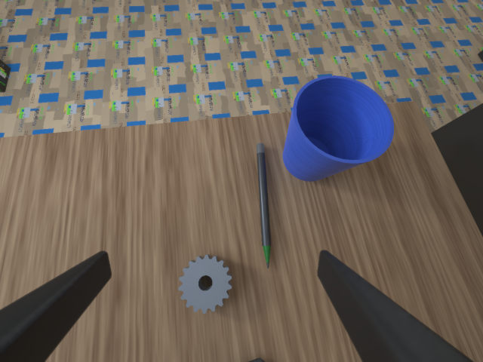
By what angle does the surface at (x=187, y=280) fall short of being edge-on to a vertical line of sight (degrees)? Around 90°.
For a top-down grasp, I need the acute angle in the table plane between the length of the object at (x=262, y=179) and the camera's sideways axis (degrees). Around 88°.
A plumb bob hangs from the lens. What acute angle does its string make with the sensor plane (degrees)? Around 71°.
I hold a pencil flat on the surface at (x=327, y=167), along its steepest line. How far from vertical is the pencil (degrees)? Around 9°.
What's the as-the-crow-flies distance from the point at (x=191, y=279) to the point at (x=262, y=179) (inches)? Around 5.0 inches.
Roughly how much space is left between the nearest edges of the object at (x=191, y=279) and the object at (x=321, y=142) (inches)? Around 4.9 inches.
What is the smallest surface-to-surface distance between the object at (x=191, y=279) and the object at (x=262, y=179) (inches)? Around 1.5 inches.
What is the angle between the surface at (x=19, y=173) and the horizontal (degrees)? Around 0°.
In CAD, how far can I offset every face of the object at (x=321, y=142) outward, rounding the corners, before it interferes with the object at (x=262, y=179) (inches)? Around 0.9 inches.
